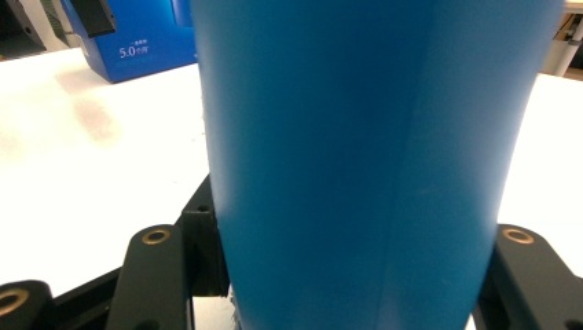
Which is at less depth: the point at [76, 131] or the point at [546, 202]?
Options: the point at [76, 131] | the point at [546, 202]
the point at [546, 202]
